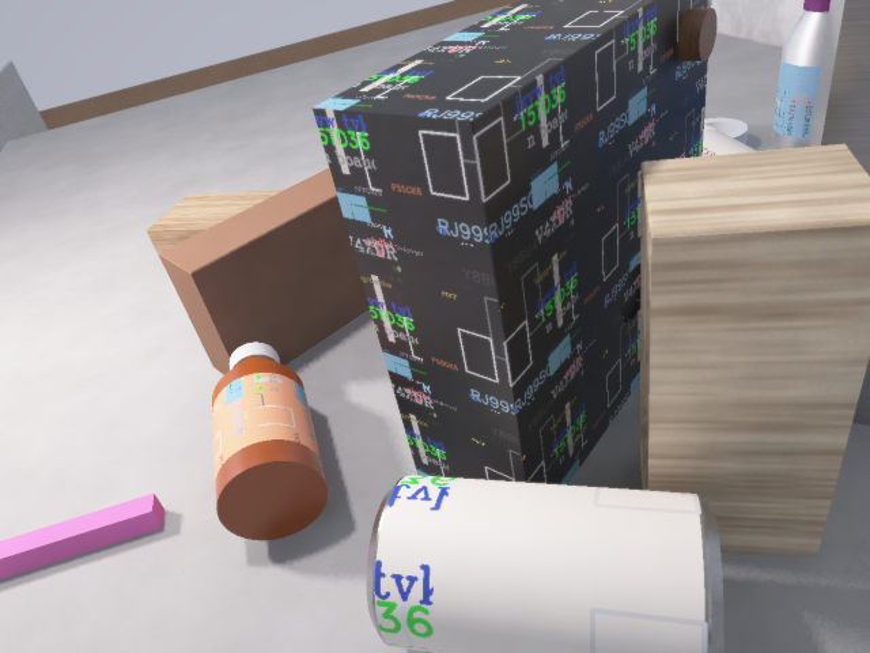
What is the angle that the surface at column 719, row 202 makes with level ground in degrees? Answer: 0
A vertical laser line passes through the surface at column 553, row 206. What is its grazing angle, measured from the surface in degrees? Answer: 0
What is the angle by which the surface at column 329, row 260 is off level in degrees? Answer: 90
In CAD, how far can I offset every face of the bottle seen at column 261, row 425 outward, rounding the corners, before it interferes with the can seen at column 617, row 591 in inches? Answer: 1.9
